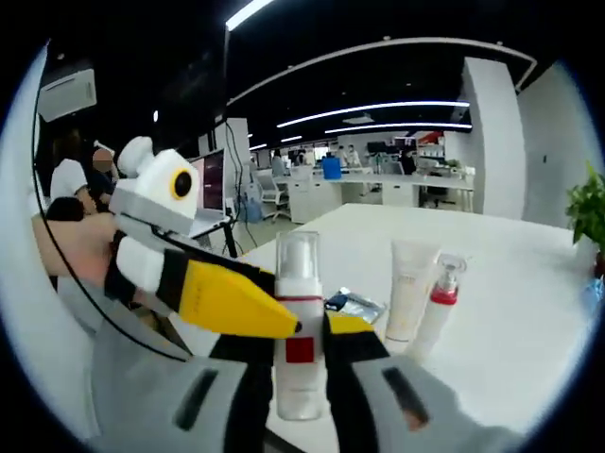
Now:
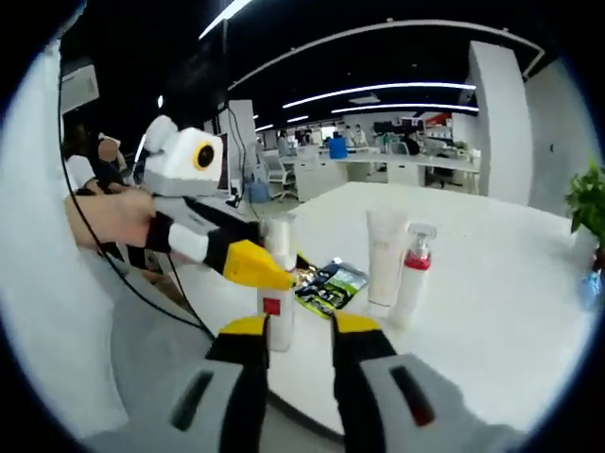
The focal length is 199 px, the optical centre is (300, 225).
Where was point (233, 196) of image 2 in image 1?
[228, 217]
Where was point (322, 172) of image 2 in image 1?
[316, 192]
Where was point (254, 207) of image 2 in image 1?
[249, 228]
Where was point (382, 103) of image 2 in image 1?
[375, 123]
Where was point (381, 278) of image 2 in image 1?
[403, 313]
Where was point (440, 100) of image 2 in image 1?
[432, 119]
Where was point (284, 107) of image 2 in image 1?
[278, 126]
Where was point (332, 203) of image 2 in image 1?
[331, 226]
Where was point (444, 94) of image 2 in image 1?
[437, 113]
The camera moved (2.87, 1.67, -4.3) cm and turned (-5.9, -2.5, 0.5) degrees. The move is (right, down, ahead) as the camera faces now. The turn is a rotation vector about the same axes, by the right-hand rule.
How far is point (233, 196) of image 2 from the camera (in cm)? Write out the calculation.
Same point in image 1: (228, 217)
Lens distortion: small
Without the rotation = (228, 217) rotated by (5.9, 2.5, -0.5) degrees = (237, 197)
Shift in x = 237 - 233 = 4 px, too small to triangulate
Estimated depth ≈ 70.7 cm
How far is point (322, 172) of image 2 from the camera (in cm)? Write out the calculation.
Same point in image 1: (316, 192)
Lens distortion: small
Without the rotation = (316, 192) rotated by (5.9, 2.5, -0.5) degrees = (325, 170)
Shift in x = 325 - 322 = 3 px, too small to triangulate
Estimated depth ≈ 294.6 cm
